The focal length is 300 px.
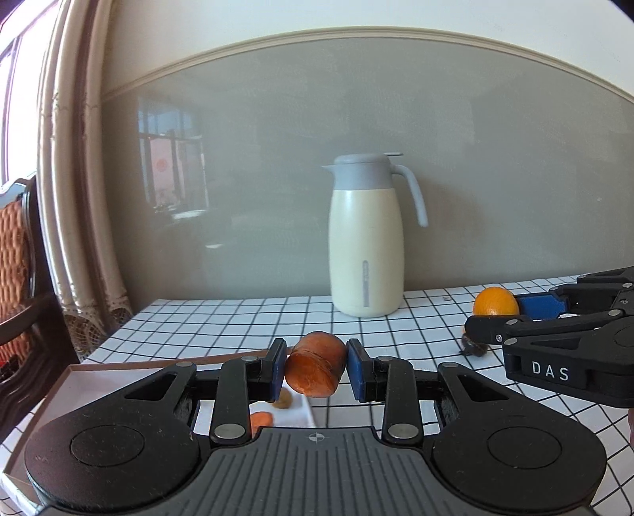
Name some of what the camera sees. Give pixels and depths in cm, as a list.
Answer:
- carrot chunk (315, 369): 12.6 cm

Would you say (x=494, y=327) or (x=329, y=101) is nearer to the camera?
(x=494, y=327)

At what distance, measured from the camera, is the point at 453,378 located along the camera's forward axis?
84 millimetres

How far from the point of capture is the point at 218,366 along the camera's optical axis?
0.337 metres

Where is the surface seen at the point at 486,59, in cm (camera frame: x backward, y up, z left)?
(-45.1, 48.1, -38.2)

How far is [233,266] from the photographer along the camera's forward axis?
63.7 centimetres

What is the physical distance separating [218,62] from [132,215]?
1.363ft

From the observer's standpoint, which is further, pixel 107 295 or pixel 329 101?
pixel 107 295

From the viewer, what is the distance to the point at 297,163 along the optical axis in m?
0.565

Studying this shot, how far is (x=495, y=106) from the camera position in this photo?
485 millimetres

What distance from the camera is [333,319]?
1.686 ft

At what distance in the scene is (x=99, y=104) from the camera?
47.5 cm

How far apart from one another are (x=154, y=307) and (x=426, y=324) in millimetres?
575

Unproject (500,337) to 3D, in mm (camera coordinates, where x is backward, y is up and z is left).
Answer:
(-147, -37, -108)

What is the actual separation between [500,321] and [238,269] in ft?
1.854

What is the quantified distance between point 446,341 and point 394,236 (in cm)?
18.9

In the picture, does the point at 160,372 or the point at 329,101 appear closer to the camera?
the point at 160,372

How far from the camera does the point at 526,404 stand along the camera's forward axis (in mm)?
60
